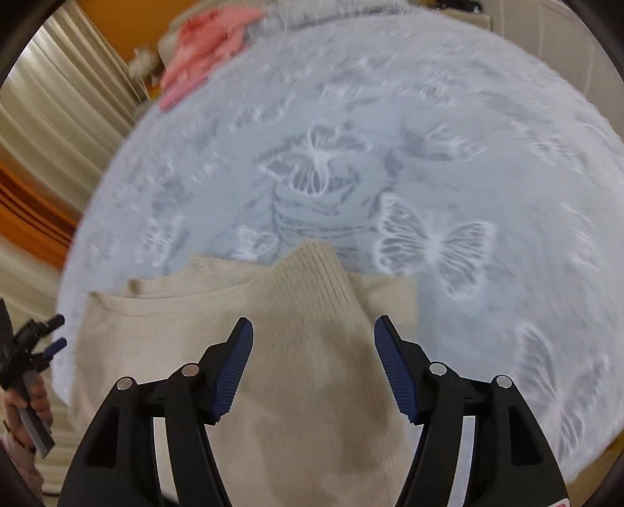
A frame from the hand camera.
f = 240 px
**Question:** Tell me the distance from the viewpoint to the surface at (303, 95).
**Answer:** approx. 36.6cm

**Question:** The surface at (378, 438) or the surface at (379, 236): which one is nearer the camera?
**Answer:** the surface at (378, 438)

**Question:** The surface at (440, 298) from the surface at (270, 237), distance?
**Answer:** approx. 17.1cm

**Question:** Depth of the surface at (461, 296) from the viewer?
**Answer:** approx. 16.5cm

